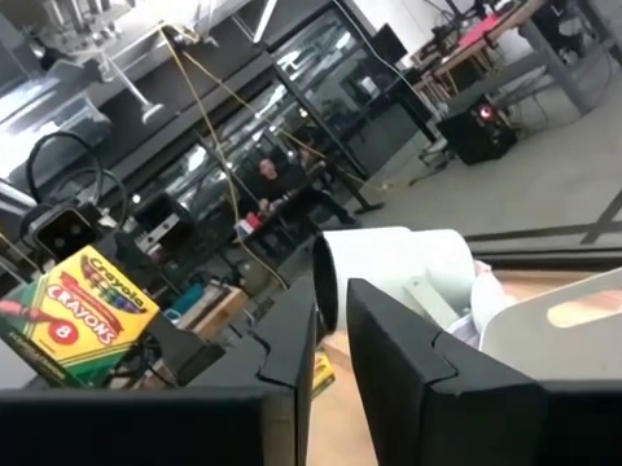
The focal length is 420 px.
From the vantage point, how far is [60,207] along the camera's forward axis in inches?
15.01

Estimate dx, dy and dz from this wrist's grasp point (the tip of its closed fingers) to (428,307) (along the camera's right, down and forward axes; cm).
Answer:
(10.7, 5.5, 30.7)

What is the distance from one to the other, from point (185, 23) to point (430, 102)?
8.314 ft

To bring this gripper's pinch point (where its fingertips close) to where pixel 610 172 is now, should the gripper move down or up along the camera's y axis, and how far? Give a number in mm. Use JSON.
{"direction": "up", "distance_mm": 332}

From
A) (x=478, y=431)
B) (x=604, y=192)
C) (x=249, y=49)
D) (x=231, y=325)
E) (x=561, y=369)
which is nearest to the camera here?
(x=478, y=431)

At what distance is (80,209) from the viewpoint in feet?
1.279

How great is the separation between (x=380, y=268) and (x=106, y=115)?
4875mm

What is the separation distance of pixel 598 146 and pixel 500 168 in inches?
32.51

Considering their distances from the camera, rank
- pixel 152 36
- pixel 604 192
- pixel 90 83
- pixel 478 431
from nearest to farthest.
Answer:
pixel 478 431, pixel 604 192, pixel 90 83, pixel 152 36

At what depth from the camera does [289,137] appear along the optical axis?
4.838m

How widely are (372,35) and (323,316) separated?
4.615 metres

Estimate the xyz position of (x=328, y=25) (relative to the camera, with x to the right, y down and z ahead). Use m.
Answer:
(0.199, -2.399, 4.829)

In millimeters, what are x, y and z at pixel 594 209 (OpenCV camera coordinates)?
(1382, -118, 2085)

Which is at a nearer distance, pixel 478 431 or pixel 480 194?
pixel 478 431

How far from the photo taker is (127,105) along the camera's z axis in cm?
456.5

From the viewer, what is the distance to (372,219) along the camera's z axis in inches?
188.07

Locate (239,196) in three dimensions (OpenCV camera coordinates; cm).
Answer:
(-82.3, -42.3, 479.1)

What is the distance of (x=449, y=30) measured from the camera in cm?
374.3

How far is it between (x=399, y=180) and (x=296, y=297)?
521.3 centimetres

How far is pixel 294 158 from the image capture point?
485.8 centimetres

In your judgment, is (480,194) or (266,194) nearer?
(480,194)

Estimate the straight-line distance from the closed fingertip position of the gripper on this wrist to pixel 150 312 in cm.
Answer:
25.1

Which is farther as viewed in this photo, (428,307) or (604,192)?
(604,192)

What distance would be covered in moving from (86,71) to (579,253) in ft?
13.029

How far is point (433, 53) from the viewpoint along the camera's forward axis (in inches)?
156.64

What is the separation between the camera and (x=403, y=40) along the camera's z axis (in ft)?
14.260

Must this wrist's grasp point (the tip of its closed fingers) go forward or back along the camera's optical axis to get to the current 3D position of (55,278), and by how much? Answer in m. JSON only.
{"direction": "forward", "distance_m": 0.158}
